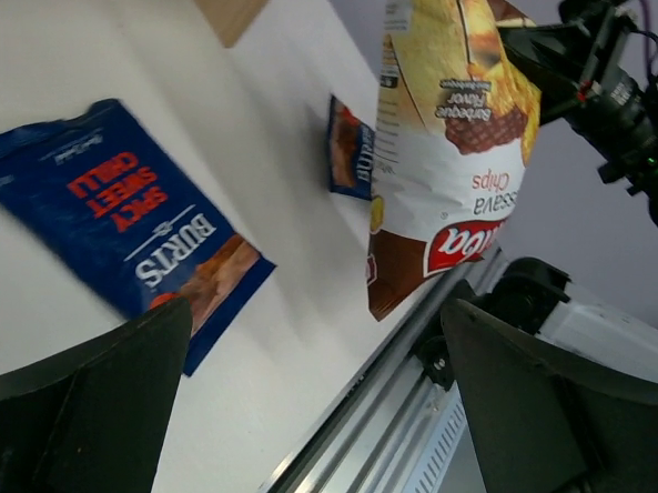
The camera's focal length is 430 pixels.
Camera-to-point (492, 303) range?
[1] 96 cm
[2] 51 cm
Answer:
[2]
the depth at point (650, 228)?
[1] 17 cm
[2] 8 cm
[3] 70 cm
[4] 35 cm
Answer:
[3]
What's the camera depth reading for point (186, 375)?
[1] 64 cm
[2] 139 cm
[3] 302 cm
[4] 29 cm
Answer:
[4]
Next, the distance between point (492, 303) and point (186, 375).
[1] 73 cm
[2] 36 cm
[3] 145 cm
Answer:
[2]
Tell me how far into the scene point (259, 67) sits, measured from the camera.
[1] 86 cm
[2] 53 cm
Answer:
[2]
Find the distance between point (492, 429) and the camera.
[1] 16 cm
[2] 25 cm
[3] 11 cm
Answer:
[3]
